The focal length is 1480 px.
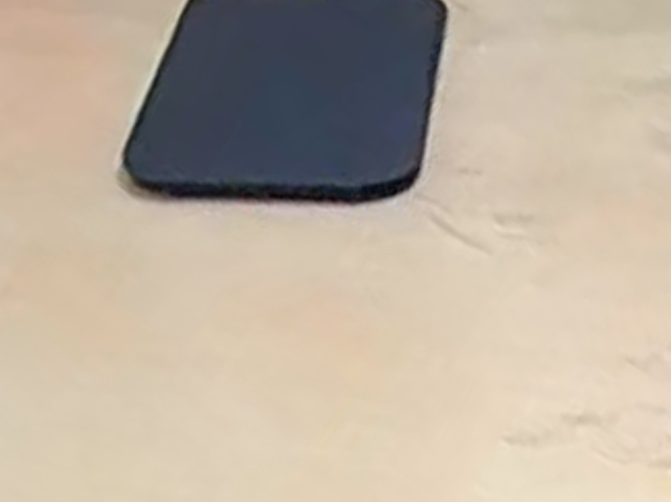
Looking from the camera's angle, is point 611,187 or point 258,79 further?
point 258,79

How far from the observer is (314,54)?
603mm

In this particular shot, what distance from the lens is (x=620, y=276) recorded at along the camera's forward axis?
18.92 inches

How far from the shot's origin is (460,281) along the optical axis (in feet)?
1.59

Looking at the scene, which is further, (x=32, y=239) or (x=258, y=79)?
(x=258, y=79)

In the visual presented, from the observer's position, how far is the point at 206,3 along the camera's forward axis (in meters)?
0.65

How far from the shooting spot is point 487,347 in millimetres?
456

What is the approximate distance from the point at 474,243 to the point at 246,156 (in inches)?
3.88

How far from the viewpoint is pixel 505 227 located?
509 millimetres

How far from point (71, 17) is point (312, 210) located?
205 millimetres

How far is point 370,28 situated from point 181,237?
0.15 meters

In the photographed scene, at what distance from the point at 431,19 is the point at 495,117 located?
0.08 meters

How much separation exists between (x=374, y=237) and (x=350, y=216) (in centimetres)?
1.8

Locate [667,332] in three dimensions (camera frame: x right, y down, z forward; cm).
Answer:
(10.2, 2.5, 45.7)

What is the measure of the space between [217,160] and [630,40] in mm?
187

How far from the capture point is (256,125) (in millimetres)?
562

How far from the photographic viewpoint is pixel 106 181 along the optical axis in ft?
1.82

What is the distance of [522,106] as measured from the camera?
57.1 cm

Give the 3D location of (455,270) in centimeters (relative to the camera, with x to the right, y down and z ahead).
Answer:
(4.0, 0.6, 49.0)

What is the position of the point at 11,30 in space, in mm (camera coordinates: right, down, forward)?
(-148, -101, 666)
